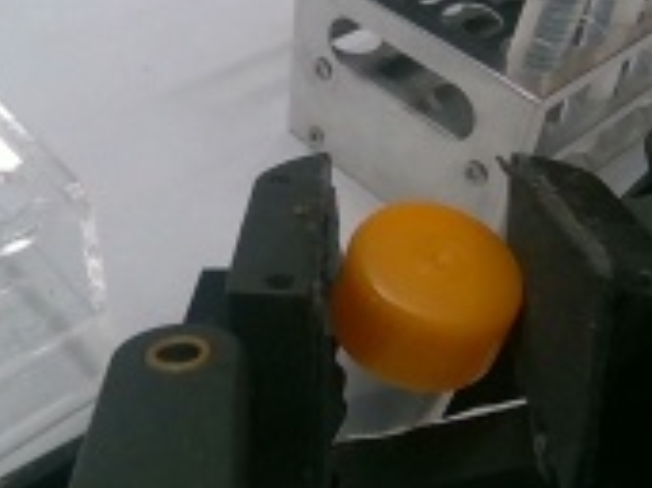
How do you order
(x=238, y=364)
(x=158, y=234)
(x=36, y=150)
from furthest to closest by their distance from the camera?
1. (x=158, y=234)
2. (x=36, y=150)
3. (x=238, y=364)

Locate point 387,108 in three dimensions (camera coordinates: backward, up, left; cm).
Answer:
(-27.7, 4.6, -2.1)

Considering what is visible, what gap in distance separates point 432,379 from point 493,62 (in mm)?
167

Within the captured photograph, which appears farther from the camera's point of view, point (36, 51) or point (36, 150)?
point (36, 51)

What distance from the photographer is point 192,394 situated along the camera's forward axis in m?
0.066

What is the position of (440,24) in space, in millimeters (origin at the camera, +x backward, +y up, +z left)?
(-252, 68, -35)

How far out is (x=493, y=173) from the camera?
25.7cm

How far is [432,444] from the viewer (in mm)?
103

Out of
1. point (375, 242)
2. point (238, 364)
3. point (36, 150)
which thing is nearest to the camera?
point (238, 364)

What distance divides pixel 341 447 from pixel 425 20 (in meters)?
0.176

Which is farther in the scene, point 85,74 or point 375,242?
point 85,74

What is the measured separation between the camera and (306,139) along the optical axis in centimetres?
32.0

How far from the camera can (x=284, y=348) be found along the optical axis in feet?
0.255

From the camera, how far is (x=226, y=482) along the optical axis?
0.187 feet

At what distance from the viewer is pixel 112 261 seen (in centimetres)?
27.2

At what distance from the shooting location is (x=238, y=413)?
0.212 feet

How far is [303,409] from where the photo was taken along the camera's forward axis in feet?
0.263

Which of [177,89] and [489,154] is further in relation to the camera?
[177,89]

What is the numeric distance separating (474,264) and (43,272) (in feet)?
0.440

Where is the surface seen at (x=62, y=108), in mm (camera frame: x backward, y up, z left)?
(-327, 54, 104)

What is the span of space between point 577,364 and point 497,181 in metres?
0.182

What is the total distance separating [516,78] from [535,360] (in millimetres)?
161
